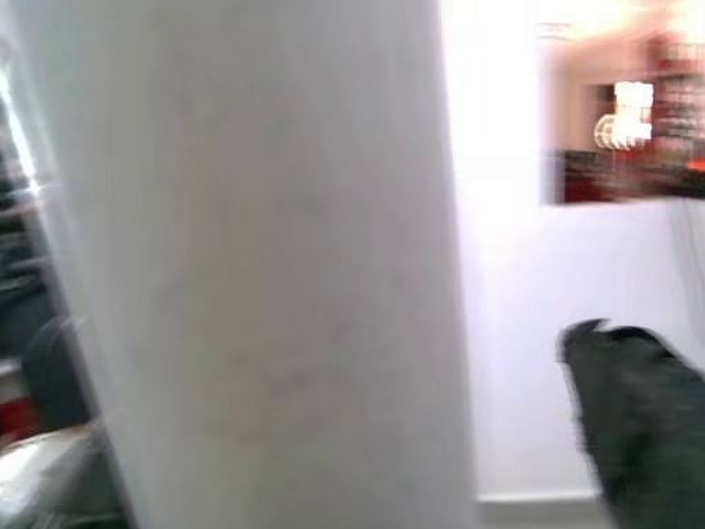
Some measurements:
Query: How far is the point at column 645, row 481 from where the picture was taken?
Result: roughly 7.0 centimeters
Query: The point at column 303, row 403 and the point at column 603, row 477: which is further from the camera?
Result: the point at column 603, row 477
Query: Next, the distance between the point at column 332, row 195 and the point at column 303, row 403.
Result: roughly 2.1 centimeters
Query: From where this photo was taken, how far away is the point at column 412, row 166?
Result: roughly 4.2 centimeters
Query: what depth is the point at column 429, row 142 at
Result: roughly 4.1 centimeters
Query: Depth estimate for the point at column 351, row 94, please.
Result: roughly 4.0 centimeters
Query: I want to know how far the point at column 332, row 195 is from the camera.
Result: roughly 4.4 centimeters
